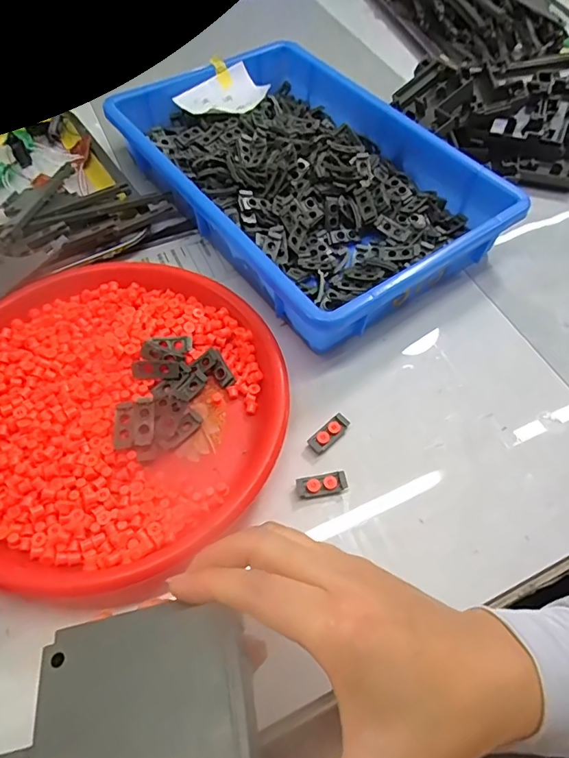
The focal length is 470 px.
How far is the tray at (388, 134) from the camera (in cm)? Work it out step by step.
Edge pixels: (104, 102), (529, 204)
Real size ≈ 43.4 cm
Size in the image = sqrt((529 - 104)^2 + (204 - 102)^2) = 437 px
Distance = focal length * real size / size in the image = 470 * 43.4 / 437 = 46.7 cm
